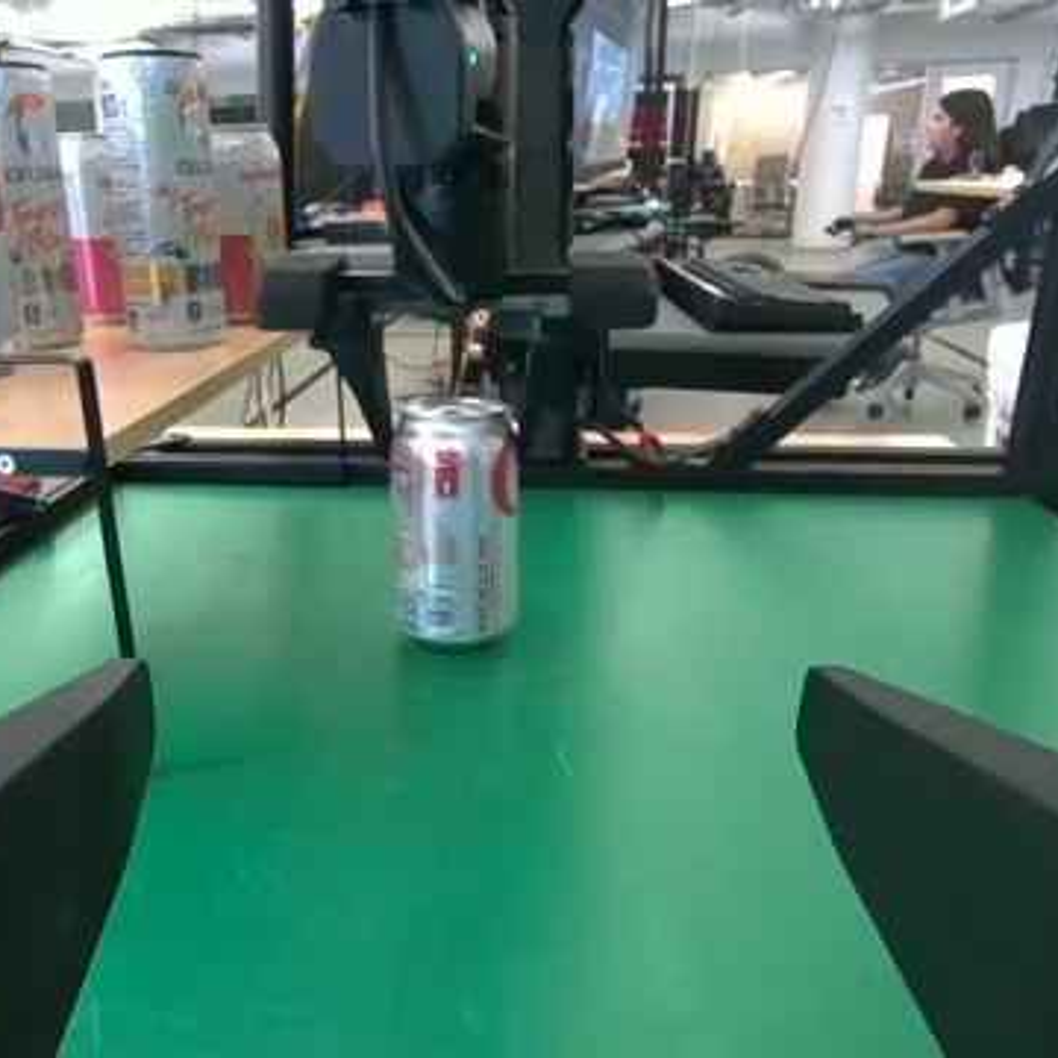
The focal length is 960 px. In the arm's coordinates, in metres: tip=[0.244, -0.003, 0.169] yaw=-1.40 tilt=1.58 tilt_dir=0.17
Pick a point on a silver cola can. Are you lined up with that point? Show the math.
Silver cola can: pixel (454, 442)
Spot straight below the gripper: below the picture
Offset right in the picture ≈ 0.015 m
Offset up in the picture ≈ 0.347 m
Picture right, in the arm's axes = (cos(yaw), sin(yaw)) = (cos(-1.40), sin(-1.40)) = (0.170, -0.985)
Picture up, in the arm's axes = (-sin(yaw), cos(yaw)) = (0.985, 0.170)
Move = offset right × picture right + offset up × picture up = 0.015 × (0.170, -0.985) + 0.347 × (0.985, 0.170) = (0.344, 0.044) m
New position = tip + move = (0.244, -0.003) + (0.344, 0.044) = (0.588, 0.041) m
Length of the move = √(0.344² + 0.044²) = 0.347 m
Lined up (within 0.02 m)? 0.347 ≥ 0.02, so no
